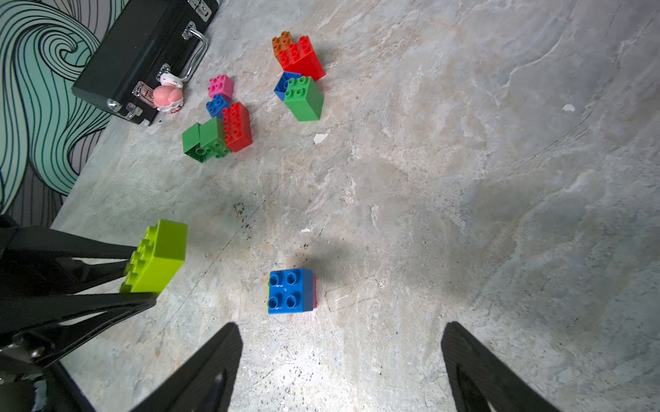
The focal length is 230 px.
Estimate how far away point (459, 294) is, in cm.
19.8
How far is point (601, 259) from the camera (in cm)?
17.5
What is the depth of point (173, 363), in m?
0.271
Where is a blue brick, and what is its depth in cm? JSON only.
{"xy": [292, 282], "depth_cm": 20.0}
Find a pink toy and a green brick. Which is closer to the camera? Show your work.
Pink toy: pixel (168, 93), depth ≈ 41.4 cm
Green brick: pixel (303, 98), depth ≈ 27.8 cm
Compare the depths: 27.8 < 41.4
Closer: green brick
